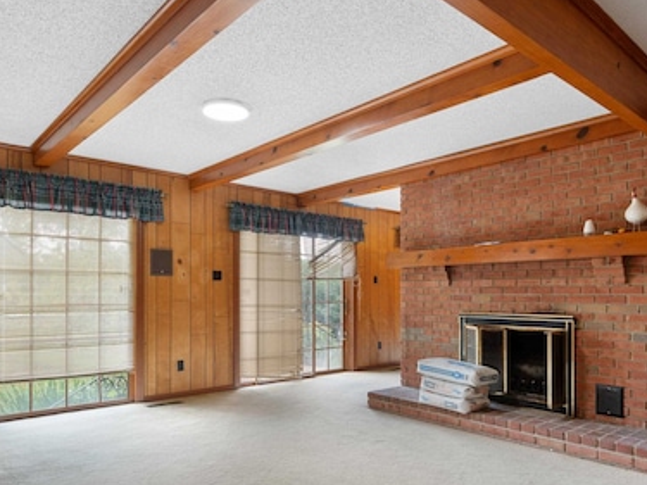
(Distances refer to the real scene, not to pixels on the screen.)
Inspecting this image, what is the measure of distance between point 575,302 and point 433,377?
1295 millimetres

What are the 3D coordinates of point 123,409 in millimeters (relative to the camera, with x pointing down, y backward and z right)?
(1607, -4591, -1908)

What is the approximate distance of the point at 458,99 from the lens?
119 inches

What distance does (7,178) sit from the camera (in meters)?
4.34

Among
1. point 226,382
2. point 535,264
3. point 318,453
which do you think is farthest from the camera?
point 226,382

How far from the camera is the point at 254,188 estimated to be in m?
6.11

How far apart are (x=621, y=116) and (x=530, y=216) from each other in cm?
142

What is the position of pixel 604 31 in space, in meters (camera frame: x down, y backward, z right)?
(-1.03, -2.57, 1.40)

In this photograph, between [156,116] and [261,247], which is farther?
[261,247]

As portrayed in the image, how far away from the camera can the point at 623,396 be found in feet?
11.6

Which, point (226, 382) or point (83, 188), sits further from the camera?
point (226, 382)

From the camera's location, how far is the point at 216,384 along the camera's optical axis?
550 cm

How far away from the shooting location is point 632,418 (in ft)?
11.4

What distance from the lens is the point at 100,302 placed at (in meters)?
4.77

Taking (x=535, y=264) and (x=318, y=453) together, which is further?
(x=535, y=264)

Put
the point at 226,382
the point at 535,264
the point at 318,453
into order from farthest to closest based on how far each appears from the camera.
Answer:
the point at 226,382 > the point at 535,264 > the point at 318,453

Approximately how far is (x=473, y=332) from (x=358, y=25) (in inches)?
119

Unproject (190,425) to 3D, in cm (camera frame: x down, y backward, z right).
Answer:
(155, -404, -112)

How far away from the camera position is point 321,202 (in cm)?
640

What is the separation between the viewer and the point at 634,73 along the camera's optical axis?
113 inches

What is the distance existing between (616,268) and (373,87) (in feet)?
7.40

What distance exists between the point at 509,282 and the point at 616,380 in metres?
1.16

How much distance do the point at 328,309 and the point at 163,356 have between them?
2500 mm
